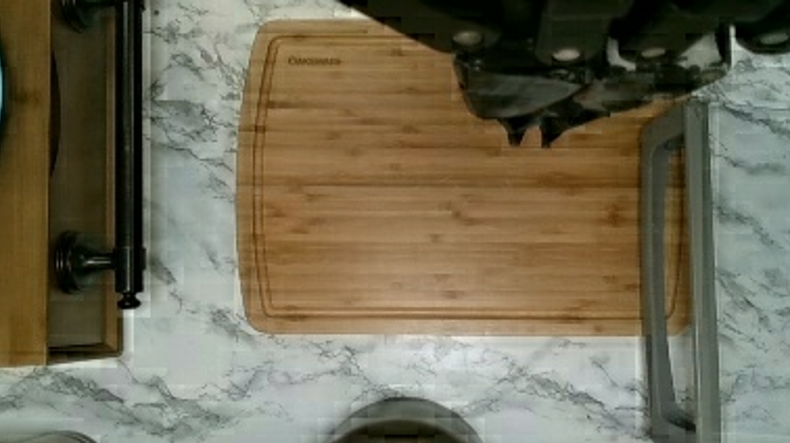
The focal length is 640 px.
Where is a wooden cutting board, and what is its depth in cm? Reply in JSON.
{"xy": [437, 178], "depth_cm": 59.4}
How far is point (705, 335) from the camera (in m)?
0.520
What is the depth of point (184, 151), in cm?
61.9
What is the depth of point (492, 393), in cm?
59.0
